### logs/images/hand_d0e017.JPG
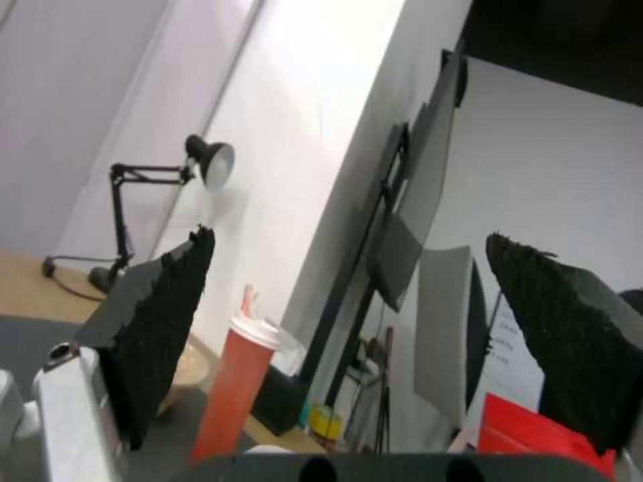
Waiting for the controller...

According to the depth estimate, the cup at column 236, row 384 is 49.0 cm from the camera.
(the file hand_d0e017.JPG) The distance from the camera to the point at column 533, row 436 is 28.8 cm.
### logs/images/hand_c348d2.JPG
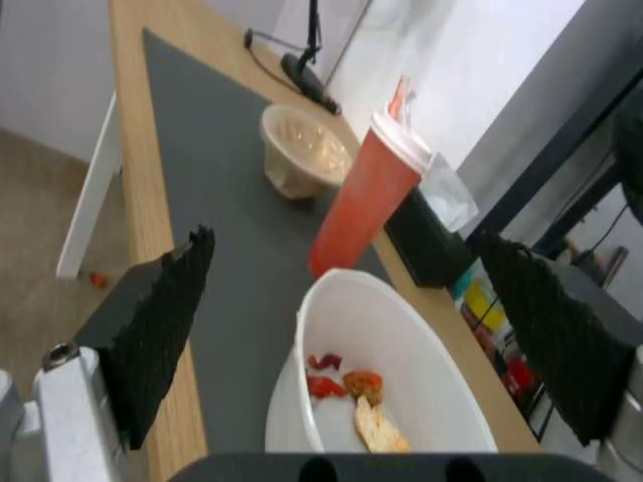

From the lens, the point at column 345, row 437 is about 34.6 cm away.
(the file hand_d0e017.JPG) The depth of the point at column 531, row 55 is 313.8 cm.
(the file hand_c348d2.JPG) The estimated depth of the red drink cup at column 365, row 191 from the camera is 40.2 cm.
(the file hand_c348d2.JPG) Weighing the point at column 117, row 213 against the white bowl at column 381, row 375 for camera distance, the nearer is the white bowl at column 381, row 375.
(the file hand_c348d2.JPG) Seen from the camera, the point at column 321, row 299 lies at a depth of 31.6 cm.
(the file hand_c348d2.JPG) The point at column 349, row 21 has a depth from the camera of 107.6 cm.
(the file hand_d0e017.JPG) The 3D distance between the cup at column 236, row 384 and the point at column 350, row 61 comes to 87.6 cm.
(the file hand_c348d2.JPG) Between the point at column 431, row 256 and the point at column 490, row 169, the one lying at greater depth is the point at column 490, row 169.
